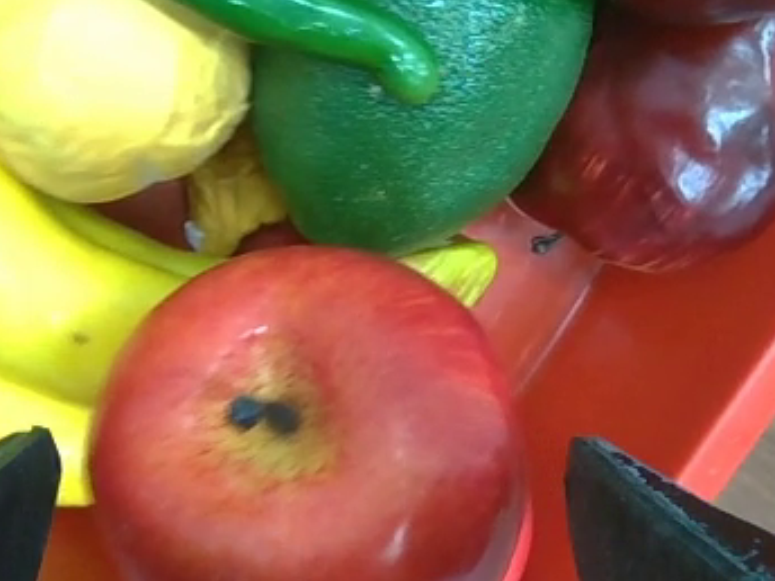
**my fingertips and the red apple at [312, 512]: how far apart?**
16 mm, roughly.

